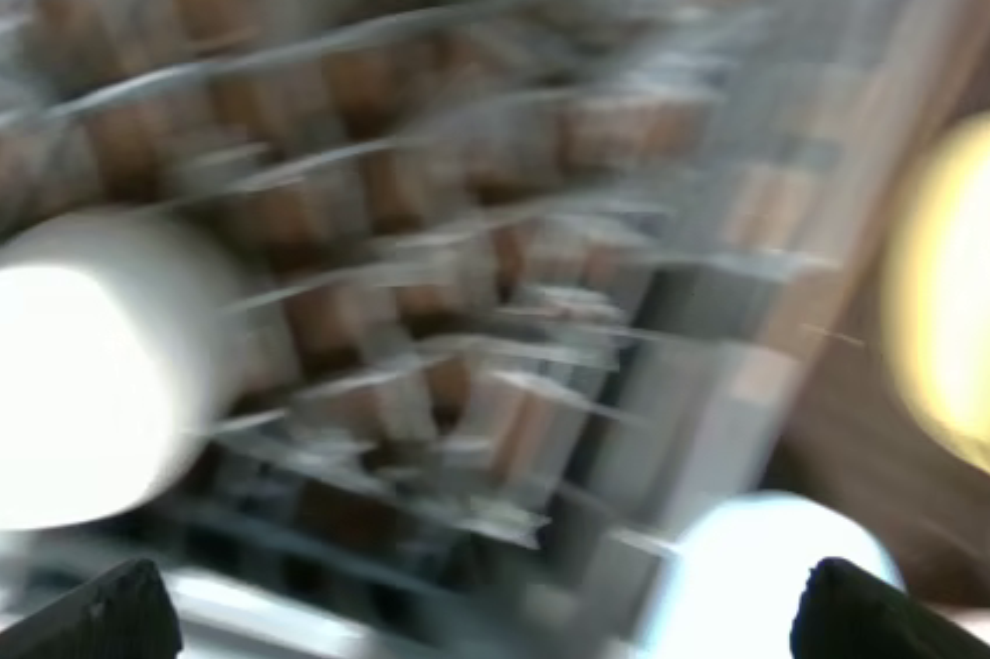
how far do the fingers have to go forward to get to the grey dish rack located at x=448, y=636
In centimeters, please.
about 11.1 centimeters
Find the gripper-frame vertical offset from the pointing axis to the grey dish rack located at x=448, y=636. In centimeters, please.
down 12.9 centimeters
